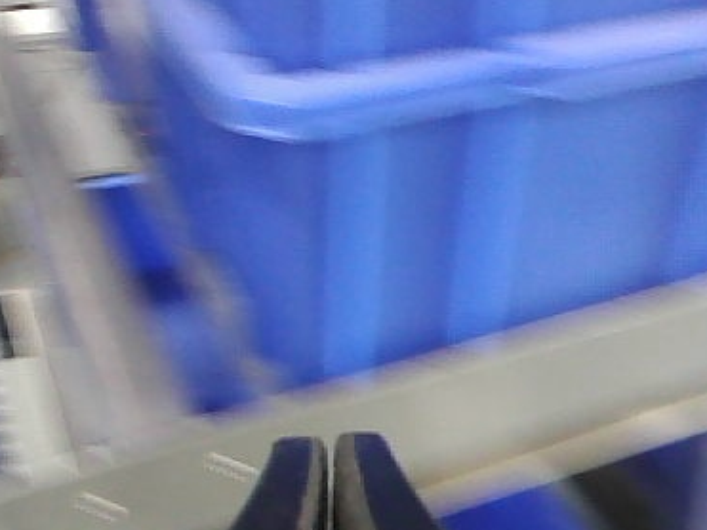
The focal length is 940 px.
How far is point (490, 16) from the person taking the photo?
1.350 ft

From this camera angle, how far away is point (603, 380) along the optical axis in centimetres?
53.6

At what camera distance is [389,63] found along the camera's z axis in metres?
0.403

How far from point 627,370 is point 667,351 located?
0.086 feet

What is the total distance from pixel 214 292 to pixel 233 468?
13.1 cm

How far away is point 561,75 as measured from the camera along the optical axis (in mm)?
416

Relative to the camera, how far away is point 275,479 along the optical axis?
0.102m

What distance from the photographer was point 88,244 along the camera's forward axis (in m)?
0.558

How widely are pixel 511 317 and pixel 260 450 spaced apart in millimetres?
219

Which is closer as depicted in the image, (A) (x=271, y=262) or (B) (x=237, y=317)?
(A) (x=271, y=262)

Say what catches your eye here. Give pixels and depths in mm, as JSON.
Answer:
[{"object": "gray shelf rail", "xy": [515, 387], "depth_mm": 507}]

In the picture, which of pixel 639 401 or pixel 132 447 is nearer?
pixel 132 447

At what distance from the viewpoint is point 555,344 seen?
1.662 ft

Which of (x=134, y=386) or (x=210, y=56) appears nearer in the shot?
(x=210, y=56)

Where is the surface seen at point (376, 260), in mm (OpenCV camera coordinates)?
(11, -2, 432)

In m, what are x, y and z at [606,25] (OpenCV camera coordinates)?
(0.116, -0.110, 0.440)

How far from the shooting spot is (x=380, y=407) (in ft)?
1.527

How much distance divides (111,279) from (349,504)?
0.451 meters
